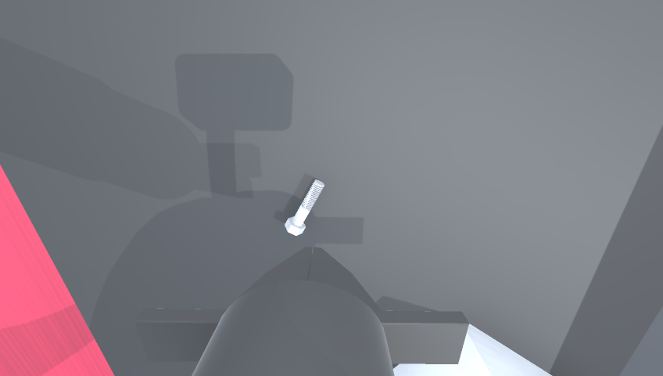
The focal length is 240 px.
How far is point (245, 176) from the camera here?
0.560 feet

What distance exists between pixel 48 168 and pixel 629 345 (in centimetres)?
51.2

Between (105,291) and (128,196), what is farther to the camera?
(105,291)

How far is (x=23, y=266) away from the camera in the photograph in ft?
1.35

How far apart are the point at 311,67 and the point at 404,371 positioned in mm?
274

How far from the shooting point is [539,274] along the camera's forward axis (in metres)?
0.20

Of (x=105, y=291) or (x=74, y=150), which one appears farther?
(x=105, y=291)

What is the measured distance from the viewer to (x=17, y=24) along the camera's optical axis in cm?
13.8

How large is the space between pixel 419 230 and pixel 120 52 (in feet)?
0.74

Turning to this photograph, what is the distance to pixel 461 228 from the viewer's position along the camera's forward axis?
18.5 centimetres

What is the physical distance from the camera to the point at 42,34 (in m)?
0.14

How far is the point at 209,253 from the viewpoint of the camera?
0.639 ft

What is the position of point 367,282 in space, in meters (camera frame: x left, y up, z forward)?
(-0.031, -0.079, 0.204)

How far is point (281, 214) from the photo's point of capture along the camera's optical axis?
181mm

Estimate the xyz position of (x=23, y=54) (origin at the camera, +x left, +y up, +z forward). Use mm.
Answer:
(183, 79, 144)

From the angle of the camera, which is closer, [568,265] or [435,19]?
[435,19]

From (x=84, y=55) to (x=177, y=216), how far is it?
0.11 meters
